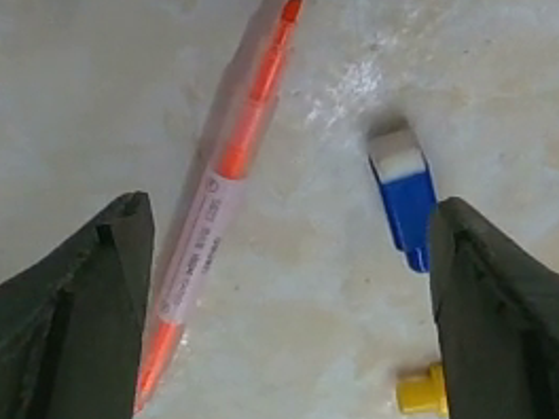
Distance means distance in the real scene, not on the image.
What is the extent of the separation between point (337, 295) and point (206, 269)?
0.038 metres

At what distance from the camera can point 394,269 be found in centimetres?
22.9

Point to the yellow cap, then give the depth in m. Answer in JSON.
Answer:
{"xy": [422, 388], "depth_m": 0.252}

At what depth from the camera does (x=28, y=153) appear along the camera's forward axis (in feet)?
0.634

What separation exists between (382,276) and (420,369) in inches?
1.67

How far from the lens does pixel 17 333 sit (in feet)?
0.289

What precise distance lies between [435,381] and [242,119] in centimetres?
10.9

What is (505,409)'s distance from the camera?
0.323 feet

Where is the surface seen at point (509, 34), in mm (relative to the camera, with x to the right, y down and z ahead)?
(53, -40, 187)

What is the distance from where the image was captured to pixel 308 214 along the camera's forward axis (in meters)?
0.214

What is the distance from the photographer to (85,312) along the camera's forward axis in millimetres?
104

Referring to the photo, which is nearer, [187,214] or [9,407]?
[9,407]

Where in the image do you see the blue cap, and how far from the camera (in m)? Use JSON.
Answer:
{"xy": [403, 197], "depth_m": 0.199}

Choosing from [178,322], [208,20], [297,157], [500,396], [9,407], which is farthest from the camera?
[178,322]

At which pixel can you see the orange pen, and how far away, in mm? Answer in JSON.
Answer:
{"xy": [225, 174], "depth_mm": 201}

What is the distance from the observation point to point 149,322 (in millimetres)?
231

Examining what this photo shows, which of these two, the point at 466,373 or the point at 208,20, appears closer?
the point at 466,373

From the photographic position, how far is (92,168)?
0.649ft

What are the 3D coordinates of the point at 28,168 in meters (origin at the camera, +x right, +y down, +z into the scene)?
(-0.059, -0.010, 0.196)

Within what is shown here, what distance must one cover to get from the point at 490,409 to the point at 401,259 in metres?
0.122
